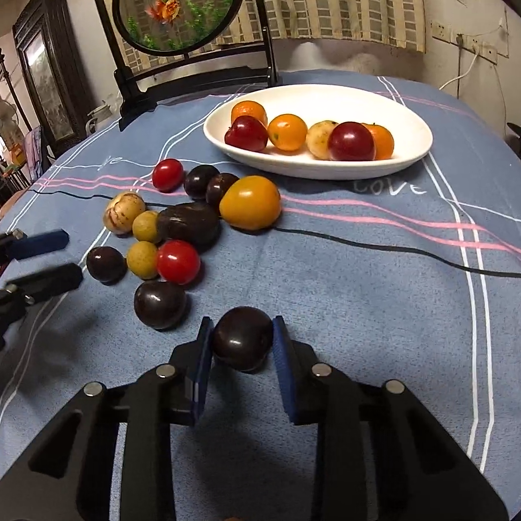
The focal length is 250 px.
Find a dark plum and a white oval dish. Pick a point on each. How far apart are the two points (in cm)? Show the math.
Dark plum: at (243, 341), depth: about 10.4 cm
White oval dish: at (419, 120), depth: about 19.1 cm
Gap in the image plane: about 27.9 cm
Depth gap = 19.1 - 10.4 = 8.7 cm
Total distance = sqrt(gap in the image plane^2 + depth gap^2) = sqrt(27.9^2 + 8.7^2) = 29.2 cm
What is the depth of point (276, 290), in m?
0.14
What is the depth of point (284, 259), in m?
0.15
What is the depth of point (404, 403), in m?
0.06
